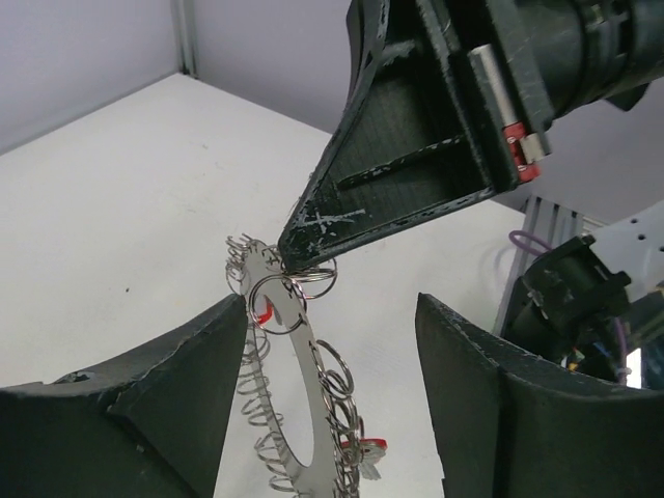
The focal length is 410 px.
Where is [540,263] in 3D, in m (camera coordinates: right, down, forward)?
(0.203, 0.010, 0.396)

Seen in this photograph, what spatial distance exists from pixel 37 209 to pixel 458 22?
0.562m

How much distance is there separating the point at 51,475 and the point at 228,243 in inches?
17.87

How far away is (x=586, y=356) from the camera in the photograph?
1.578 ft

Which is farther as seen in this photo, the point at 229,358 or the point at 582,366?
the point at 582,366

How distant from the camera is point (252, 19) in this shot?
724 mm

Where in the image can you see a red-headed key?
(370, 449)

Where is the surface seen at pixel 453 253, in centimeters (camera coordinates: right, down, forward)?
(16.7, 0.1, 56.1)

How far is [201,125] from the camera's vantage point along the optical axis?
68.9 cm

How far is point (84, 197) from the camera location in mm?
540

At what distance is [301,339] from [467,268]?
1.425 ft

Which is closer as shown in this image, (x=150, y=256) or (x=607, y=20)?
(x=607, y=20)

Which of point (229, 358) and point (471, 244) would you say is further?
point (471, 244)

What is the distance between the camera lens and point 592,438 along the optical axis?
51 mm

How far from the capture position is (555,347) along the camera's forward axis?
16.76 inches

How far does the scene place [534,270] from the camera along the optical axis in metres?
0.399

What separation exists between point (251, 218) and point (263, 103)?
37.6cm

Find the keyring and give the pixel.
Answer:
(303, 398)

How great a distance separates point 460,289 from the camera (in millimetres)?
519
